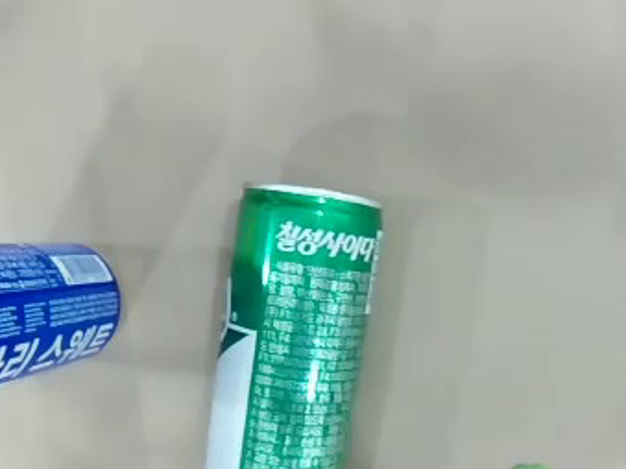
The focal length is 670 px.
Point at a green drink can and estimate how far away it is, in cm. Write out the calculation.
Position in the image: (309, 244)
Edges: (219, 362), (356, 382)
Apparent size = √((356 − 219)² + (382 − 362)²) = 138 px
Actual size ≈ 4.8 cm
Depth = focal length × actual size ÷ apparent size = 670 × 4.8 ÷ 138 = 23.3 cm
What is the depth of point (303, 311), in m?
0.22
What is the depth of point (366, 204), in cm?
22.2
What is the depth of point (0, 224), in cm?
28.9
